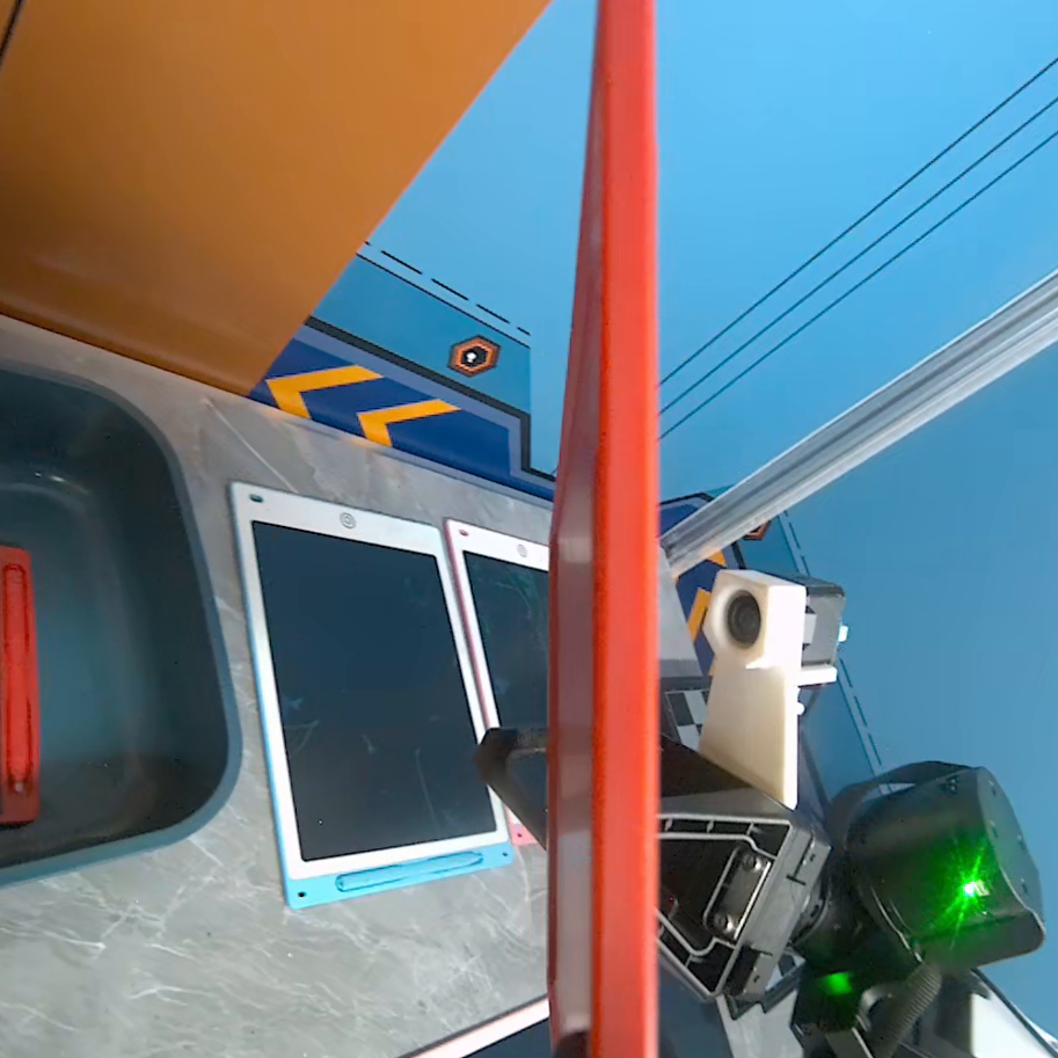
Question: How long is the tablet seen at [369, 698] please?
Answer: 280 mm

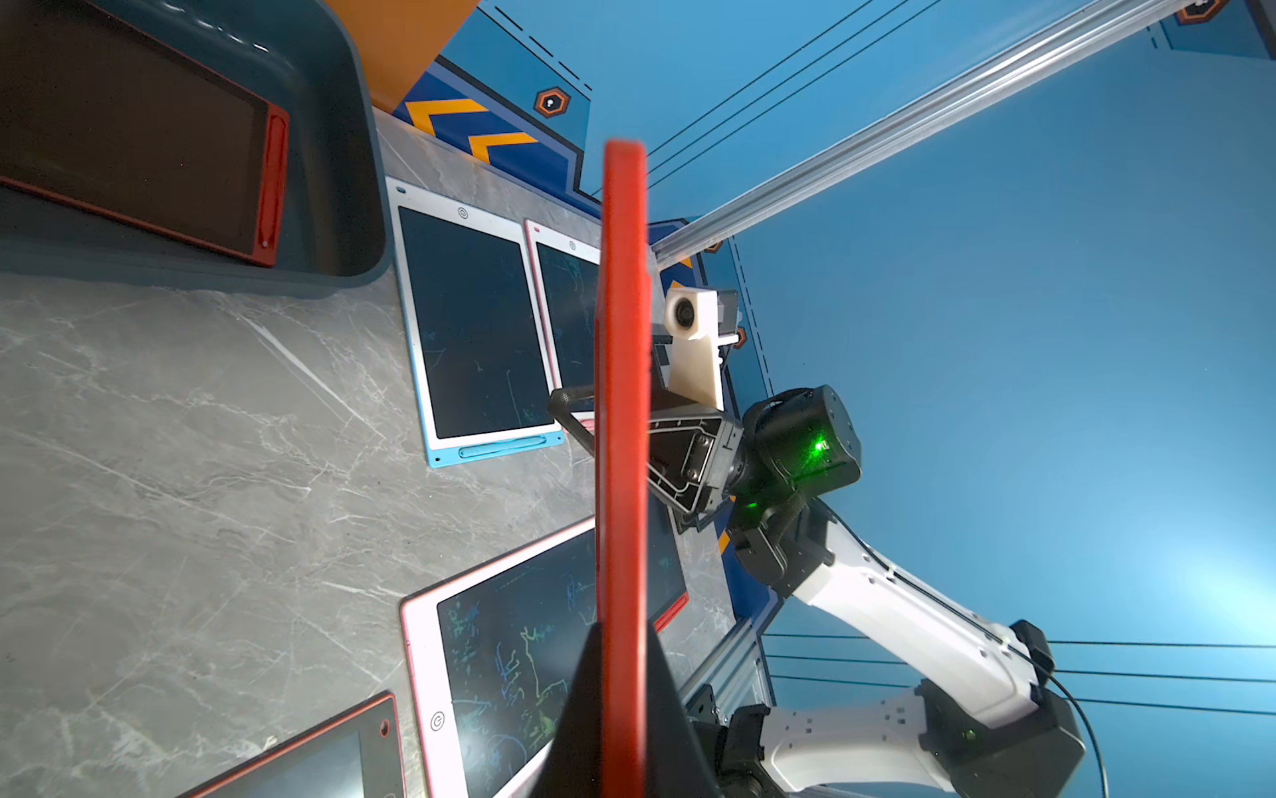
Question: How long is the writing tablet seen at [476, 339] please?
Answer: 279 mm

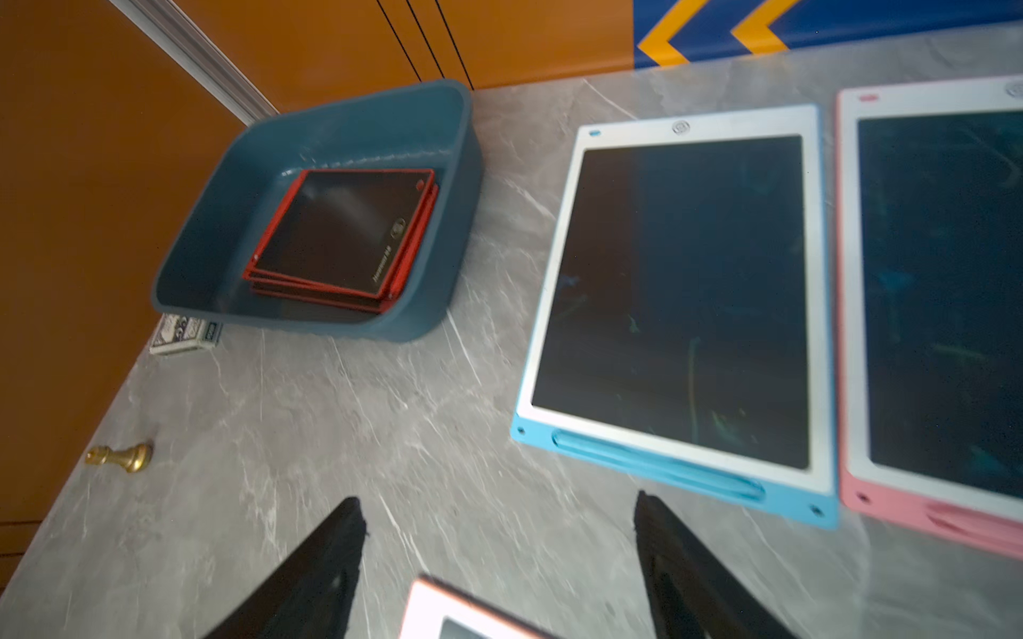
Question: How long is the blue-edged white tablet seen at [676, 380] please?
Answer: 287 mm

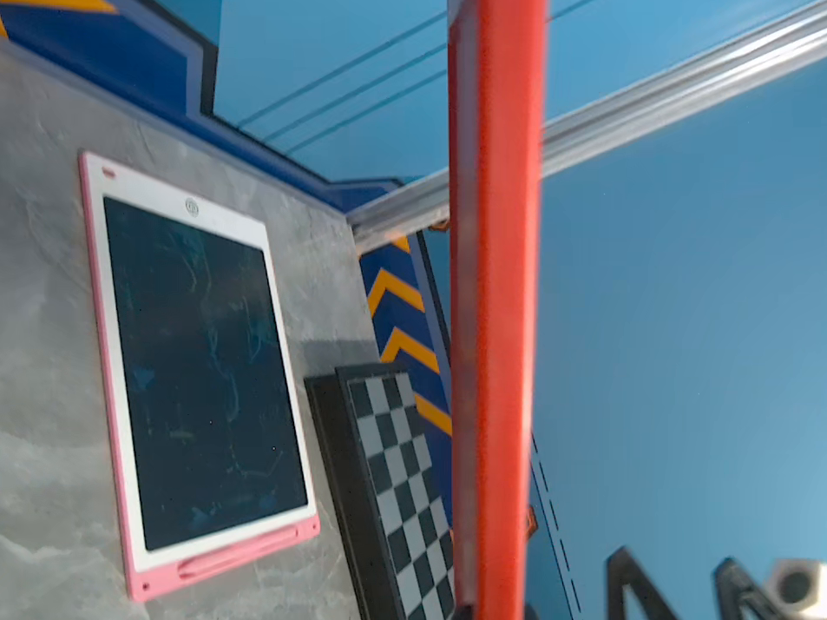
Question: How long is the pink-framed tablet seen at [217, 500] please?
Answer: 284 mm

